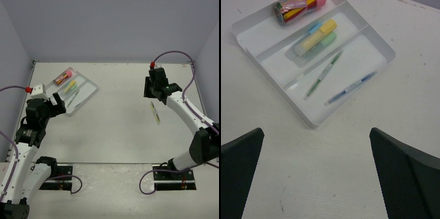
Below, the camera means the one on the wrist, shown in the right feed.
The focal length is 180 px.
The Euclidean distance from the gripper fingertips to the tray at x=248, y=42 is 32.2 centimeters.
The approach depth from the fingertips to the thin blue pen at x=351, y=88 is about 22.2 centimeters.
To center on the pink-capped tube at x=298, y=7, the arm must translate left.
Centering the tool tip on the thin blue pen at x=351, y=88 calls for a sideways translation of 7.0 centimeters to the right.
